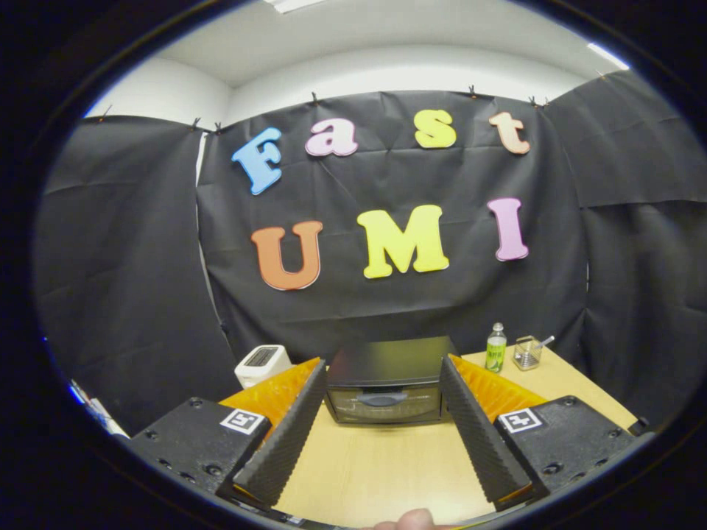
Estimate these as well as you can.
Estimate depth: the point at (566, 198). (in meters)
0.815m.

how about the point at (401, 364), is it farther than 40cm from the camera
Yes.

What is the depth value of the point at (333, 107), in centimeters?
96.5cm.

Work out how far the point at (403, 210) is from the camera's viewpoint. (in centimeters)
96.7cm.

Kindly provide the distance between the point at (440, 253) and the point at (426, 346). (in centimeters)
49.0cm.

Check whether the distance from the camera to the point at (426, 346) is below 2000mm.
Yes.

